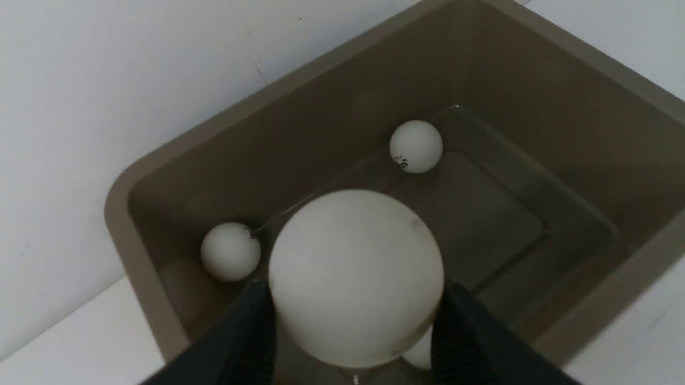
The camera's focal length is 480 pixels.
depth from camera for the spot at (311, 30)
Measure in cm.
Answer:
34.1
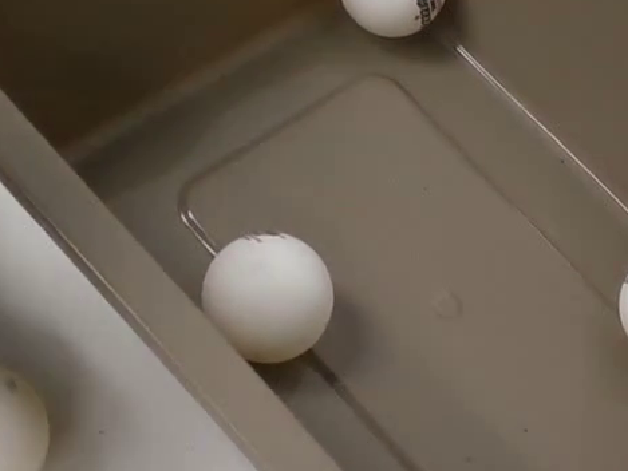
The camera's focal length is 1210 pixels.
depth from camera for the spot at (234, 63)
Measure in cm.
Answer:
44.2
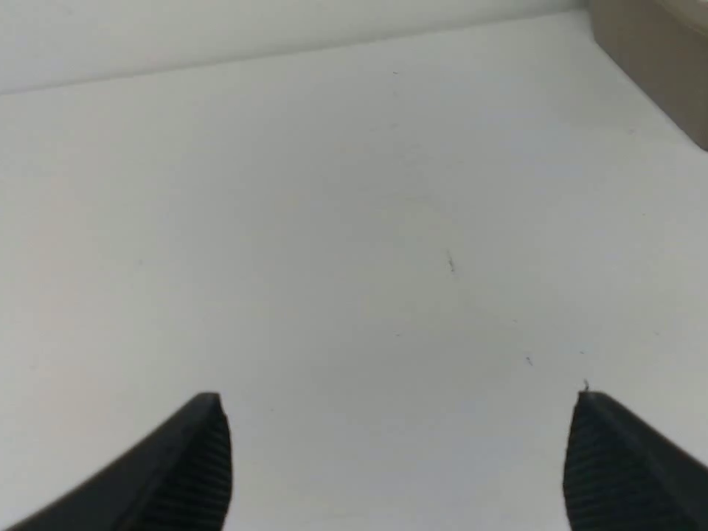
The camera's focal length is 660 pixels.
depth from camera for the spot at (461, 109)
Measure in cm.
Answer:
43.2
